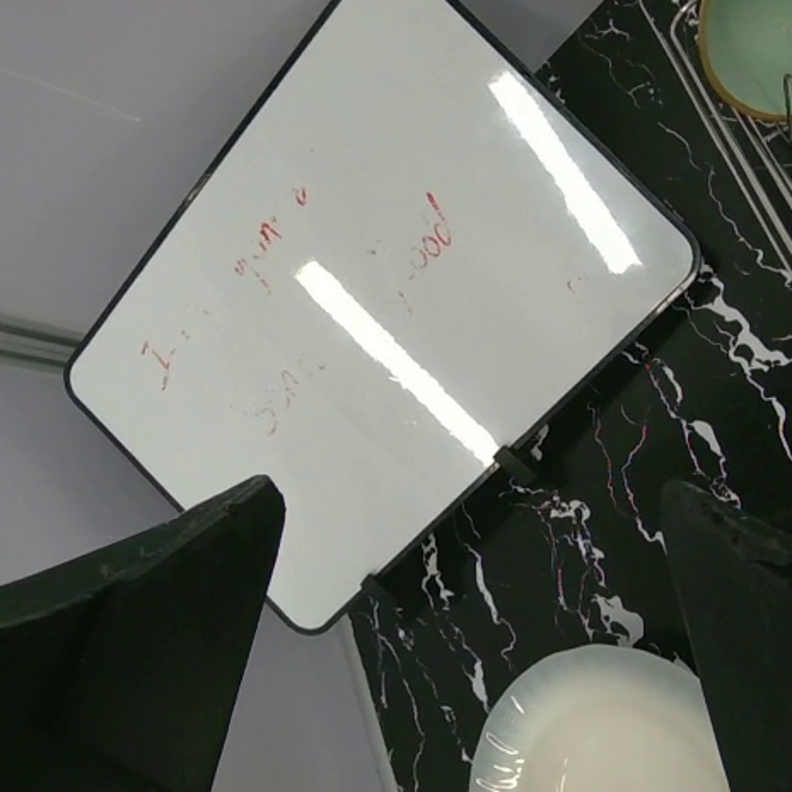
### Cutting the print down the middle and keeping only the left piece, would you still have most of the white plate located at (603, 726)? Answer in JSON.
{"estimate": "no"}

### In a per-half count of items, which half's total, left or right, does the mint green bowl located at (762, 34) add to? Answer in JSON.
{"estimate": "right"}

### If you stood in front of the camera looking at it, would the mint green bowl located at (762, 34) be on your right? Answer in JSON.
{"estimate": "no"}

